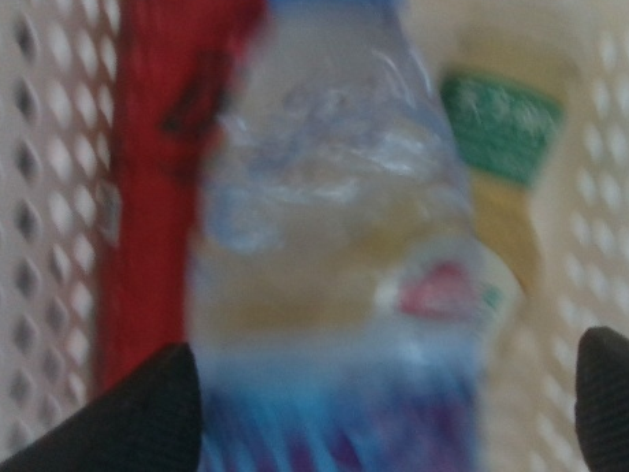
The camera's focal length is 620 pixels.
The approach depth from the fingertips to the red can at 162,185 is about 10.7 centimeters.
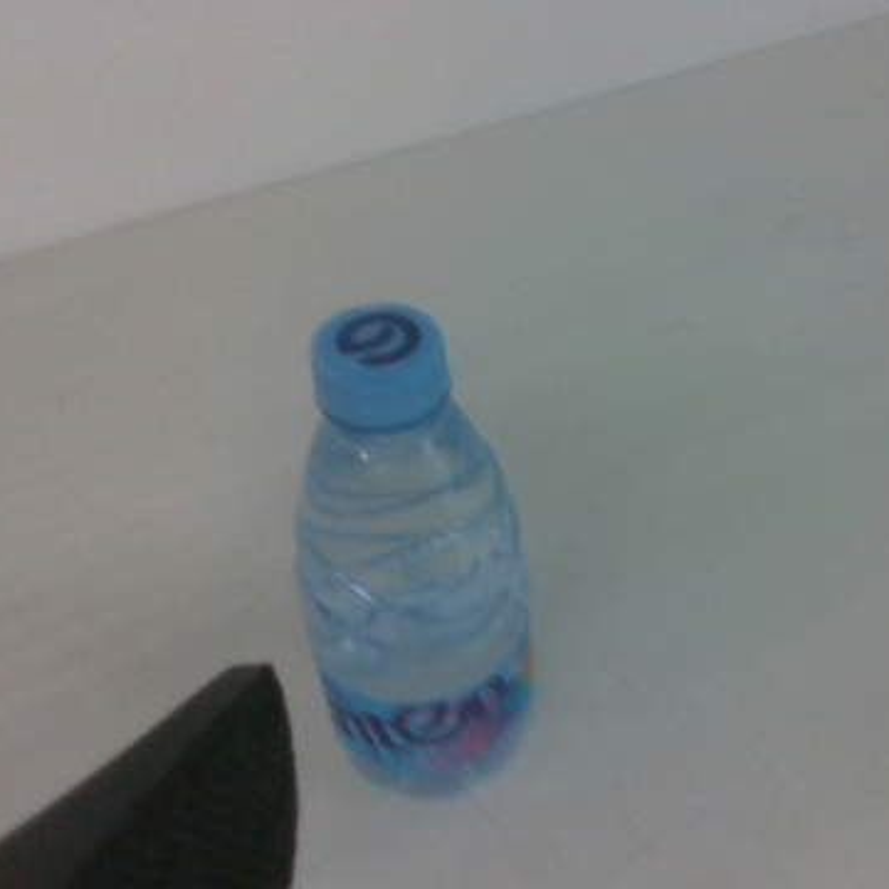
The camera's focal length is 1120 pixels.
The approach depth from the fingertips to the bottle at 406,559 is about 16.4 centimeters.
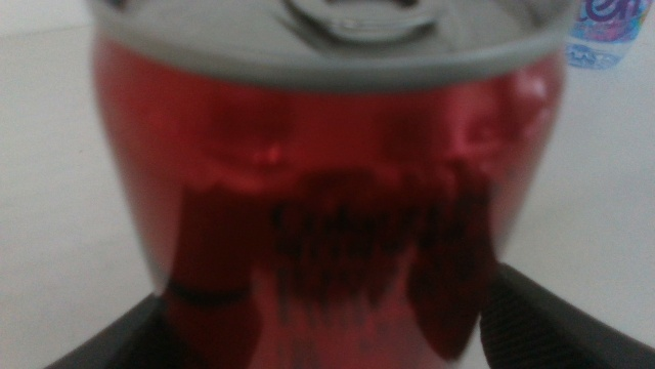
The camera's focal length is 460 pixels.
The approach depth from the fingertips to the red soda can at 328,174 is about 13.5 centimeters.
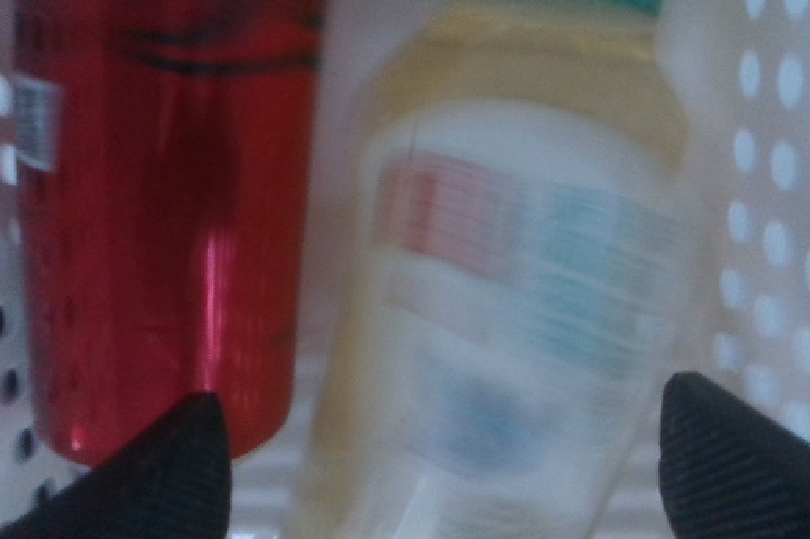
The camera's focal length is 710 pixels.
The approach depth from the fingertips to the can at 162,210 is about 5.2 centimeters.
